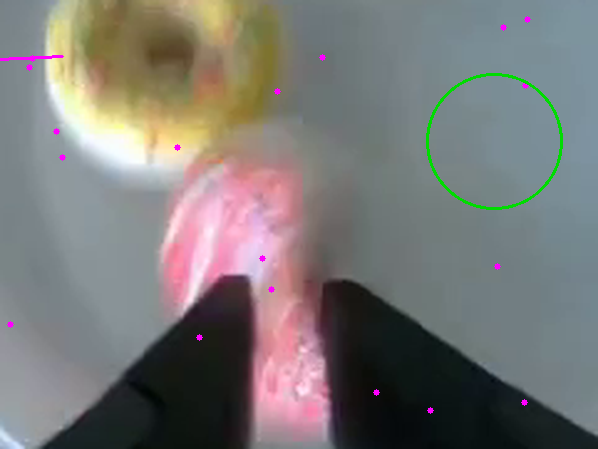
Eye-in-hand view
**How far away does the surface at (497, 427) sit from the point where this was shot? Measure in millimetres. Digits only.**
69

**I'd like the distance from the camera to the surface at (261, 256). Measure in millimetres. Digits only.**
142

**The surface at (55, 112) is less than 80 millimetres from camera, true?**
no

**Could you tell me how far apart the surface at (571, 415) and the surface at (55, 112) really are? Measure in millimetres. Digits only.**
117

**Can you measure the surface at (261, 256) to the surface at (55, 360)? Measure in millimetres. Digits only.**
44

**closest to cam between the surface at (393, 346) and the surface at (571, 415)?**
surface at (393, 346)

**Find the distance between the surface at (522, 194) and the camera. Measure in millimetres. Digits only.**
166

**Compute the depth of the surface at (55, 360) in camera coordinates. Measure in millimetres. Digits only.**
149

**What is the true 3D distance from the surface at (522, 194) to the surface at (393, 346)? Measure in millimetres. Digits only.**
89

